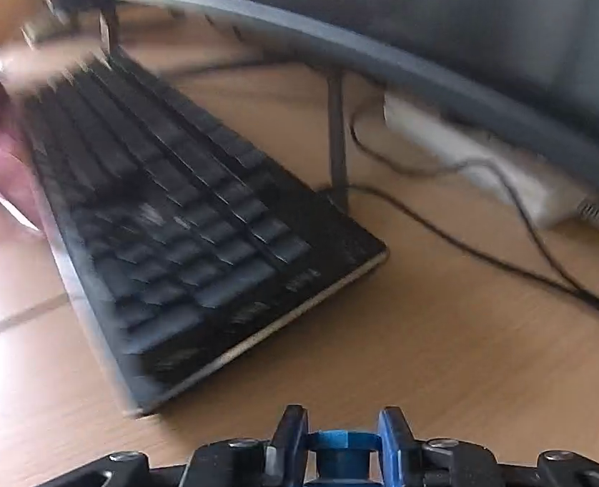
* **the point at (460, 227) distance from lens (metres):** 0.325
* **the point at (246, 259) depth estimate (metres):** 0.247
* **lens-to-point at (86, 418) distance (metres):** 0.227
